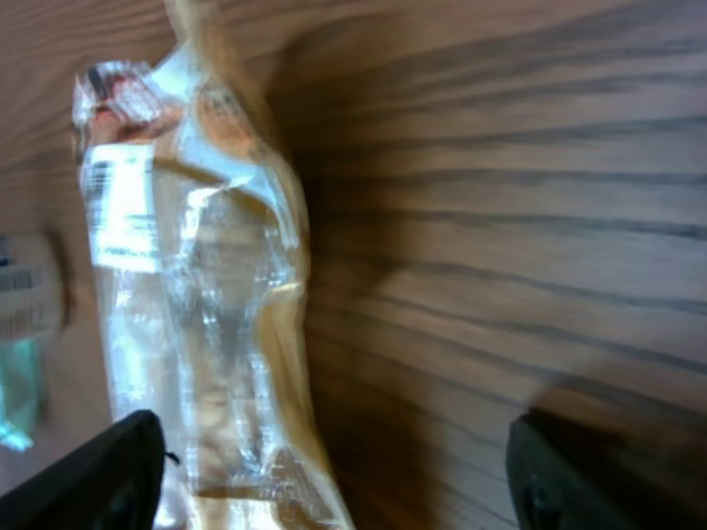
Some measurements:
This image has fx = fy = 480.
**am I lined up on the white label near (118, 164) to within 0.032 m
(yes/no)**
no

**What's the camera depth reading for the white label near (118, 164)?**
0.143 m

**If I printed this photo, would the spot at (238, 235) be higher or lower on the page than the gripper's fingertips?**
higher

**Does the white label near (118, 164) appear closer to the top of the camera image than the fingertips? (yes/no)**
yes

